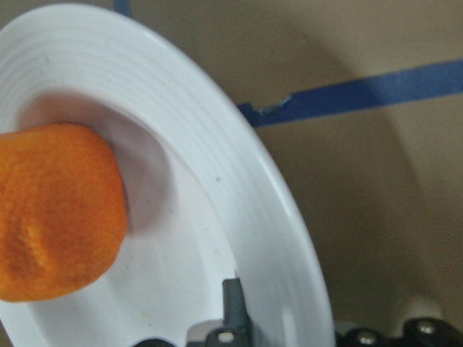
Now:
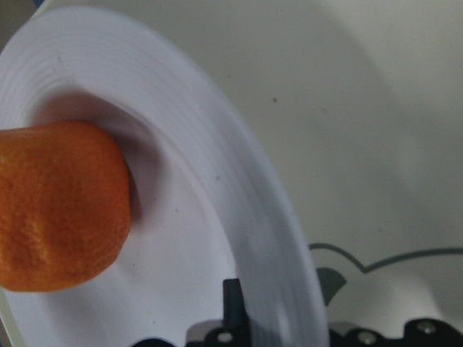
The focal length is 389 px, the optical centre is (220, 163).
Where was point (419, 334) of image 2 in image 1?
on the gripper
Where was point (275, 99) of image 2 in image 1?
out of view
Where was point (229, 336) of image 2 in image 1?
on the gripper
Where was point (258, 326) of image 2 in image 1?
moved
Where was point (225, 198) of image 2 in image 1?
moved
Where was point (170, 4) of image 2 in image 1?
out of view
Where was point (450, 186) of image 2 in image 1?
out of view
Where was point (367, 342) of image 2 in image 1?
on the gripper
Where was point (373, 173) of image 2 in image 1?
out of view
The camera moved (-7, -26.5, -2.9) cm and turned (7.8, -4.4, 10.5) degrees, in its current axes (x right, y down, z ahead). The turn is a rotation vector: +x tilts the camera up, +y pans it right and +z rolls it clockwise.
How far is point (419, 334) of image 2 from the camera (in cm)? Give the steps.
Match in image 1: it moves with the camera, so can't triangulate
Depth ≈ 10.7 cm
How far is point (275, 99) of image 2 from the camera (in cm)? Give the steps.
Match in image 1: out of view, so can't triangulate
Depth ≈ 15.1 cm
